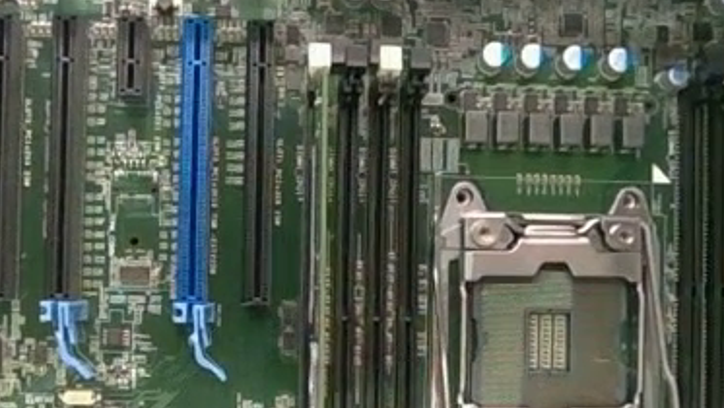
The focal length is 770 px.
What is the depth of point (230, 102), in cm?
25.0
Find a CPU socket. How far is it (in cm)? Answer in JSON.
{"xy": [552, 379], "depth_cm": 24.9}
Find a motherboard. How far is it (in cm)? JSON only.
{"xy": [348, 220], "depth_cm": 24.9}
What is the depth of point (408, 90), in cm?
23.9
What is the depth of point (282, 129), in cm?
25.0
